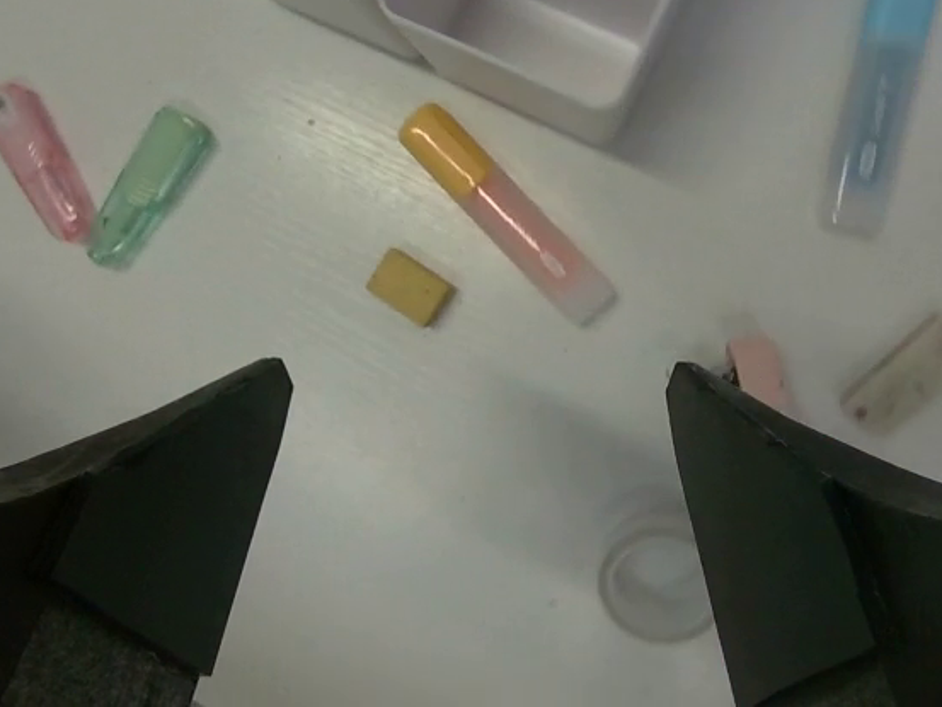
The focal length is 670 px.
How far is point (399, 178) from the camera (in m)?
0.304
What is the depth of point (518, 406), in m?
0.297
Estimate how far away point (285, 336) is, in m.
0.314
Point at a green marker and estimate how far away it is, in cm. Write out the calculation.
Position in the image: (176, 143)
Opposite edges: (97, 263), (194, 117)
Apparent span = sqrt((194 - 97)^2 + (263 - 117)^2) = 175 px
Real span: about 8.7 cm
Depth = focal length * real span / apparent span = 670 * 8.7 / 175 = 33.3 cm
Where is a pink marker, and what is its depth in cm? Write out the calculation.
Position in the image: (14, 118)
Opposite edges: (16, 177), (66, 147)
Apparent span = sqrt((66 - 16)^2 + (177 - 147)^2) = 58 px
Real span: about 2.7 cm
Depth = focal length * real span / apparent span = 670 * 2.7 / 58 = 31.2 cm
